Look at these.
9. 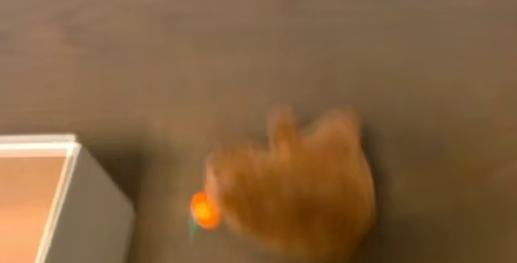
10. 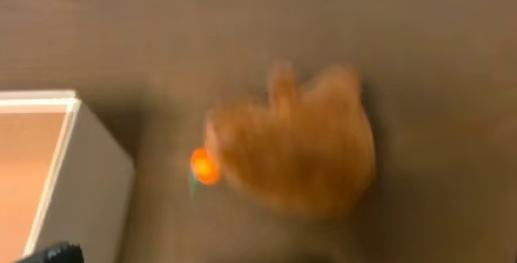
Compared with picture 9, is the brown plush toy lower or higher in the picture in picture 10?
higher
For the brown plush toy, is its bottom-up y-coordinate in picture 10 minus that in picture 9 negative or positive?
positive
